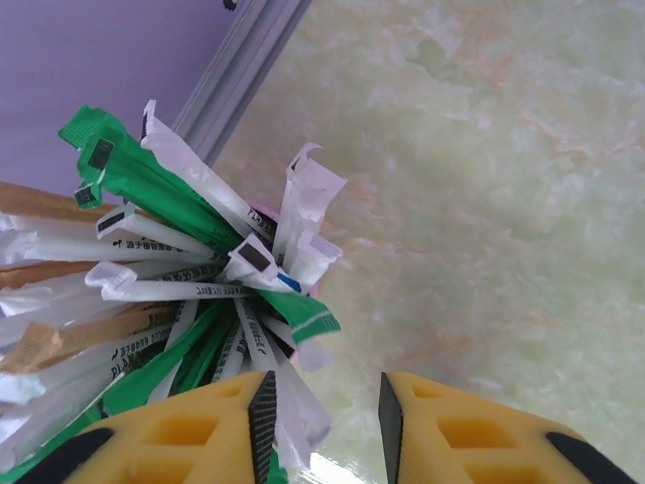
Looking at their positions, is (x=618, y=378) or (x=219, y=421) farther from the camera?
(x=618, y=378)

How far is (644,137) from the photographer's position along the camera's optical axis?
339mm

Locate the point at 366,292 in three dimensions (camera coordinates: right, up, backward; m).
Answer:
(0.038, -0.044, -0.341)

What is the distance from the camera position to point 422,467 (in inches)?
2.51

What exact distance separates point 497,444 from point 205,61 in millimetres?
394

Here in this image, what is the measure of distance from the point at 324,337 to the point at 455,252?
0.13 metres

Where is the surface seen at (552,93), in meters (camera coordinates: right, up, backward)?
(0.200, 0.129, -0.340)

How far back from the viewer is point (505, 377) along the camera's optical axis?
339 millimetres

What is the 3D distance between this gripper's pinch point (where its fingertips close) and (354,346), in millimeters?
255

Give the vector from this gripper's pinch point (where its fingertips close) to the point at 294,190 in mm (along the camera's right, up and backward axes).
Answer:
(-10, 46, -33)

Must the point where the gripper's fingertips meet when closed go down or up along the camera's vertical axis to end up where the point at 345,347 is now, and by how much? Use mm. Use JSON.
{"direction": "down", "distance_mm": 61}

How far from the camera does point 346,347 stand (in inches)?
13.44

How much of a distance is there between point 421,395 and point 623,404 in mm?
373

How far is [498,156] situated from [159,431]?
1.127 feet

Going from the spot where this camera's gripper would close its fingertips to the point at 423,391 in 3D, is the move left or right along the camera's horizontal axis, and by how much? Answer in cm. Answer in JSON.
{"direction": "right", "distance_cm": 1.9}

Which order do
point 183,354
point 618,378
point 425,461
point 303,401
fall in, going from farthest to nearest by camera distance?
point 618,378
point 183,354
point 303,401
point 425,461

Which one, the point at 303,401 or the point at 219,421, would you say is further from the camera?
the point at 303,401

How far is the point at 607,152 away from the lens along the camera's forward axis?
33.9 cm

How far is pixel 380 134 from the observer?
0.34 meters

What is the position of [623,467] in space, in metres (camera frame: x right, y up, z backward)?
(0.258, -0.193, -0.338)

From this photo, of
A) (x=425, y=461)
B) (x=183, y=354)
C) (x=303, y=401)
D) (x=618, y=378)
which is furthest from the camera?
(x=618, y=378)

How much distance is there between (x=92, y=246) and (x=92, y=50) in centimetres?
16.5

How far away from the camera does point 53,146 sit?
0.870ft

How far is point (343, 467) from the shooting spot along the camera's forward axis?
0.34 metres

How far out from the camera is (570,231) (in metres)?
0.34

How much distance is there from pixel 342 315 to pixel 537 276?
172mm
